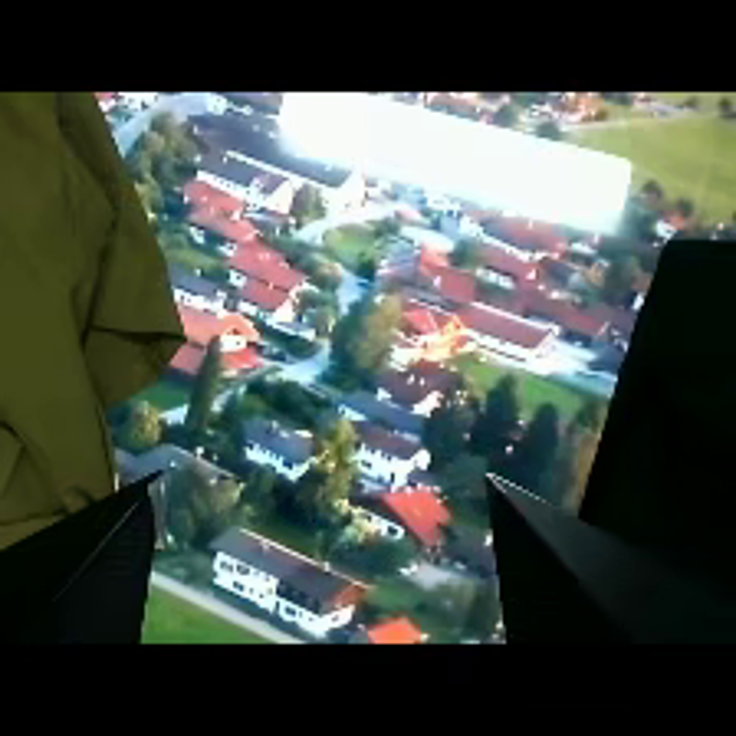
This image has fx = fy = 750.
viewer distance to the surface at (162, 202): 42.8 cm
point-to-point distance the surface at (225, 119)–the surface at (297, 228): 7.5 cm
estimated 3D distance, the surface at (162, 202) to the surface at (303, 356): 11.9 cm
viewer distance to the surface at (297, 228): 42.9 cm
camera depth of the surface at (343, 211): 43.0 cm
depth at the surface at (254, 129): 43.1 cm
